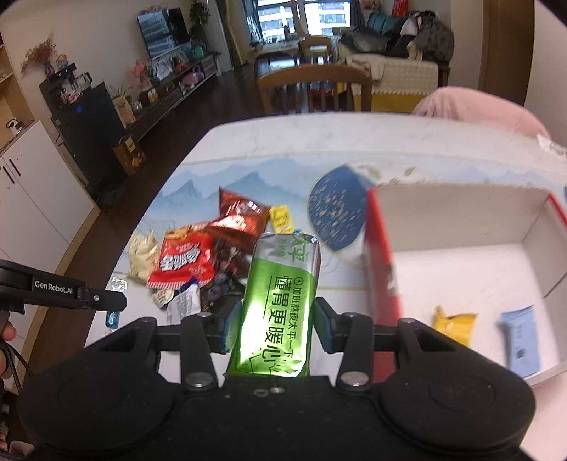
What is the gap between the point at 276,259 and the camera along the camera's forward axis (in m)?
0.15

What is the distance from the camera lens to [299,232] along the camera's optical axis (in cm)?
35.8

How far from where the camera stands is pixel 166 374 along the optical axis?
0.865 ft

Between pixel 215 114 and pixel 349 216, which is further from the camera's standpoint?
pixel 215 114

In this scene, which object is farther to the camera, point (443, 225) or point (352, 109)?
point (352, 109)

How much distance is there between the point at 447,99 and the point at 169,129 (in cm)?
270.6

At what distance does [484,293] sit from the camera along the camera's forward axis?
0.25 metres

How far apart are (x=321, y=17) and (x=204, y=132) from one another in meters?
3.28

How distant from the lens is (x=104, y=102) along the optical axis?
1663 millimetres

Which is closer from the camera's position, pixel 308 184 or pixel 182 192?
pixel 308 184

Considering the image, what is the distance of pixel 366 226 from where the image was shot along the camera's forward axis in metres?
0.28

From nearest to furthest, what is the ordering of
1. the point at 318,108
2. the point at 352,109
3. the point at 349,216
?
the point at 349,216, the point at 352,109, the point at 318,108

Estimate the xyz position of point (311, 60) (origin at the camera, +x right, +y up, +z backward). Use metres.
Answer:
(0.523, 2.871, -3.470)

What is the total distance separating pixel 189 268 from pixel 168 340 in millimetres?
255

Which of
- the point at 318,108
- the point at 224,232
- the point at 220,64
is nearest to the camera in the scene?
the point at 224,232

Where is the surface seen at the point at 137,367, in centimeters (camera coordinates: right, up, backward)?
(-3.6, -3.2, -5.5)

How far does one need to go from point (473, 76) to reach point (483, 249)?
210.7cm

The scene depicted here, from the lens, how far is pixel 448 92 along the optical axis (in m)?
0.61

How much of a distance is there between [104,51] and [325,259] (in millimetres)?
3082

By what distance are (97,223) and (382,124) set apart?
2.04 metres

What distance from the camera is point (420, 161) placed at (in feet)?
1.41

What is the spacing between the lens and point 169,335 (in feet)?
0.28

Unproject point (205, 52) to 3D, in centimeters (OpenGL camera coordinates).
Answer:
(-118.9, 306.3, -336.8)
